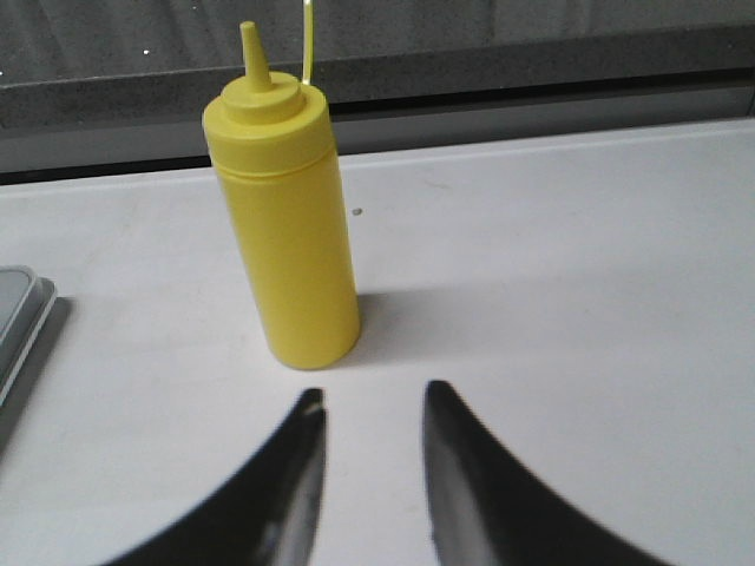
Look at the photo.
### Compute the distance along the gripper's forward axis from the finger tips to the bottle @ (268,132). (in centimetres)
Approximately 16.7 centimetres.

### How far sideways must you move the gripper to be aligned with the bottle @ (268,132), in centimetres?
Just about 5.1 centimetres to the left.

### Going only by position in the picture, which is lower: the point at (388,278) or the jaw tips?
The jaw tips are lower in the picture.

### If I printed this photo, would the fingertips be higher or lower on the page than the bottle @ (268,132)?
In the photo, the fingertips appear lower than the bottle @ (268,132).

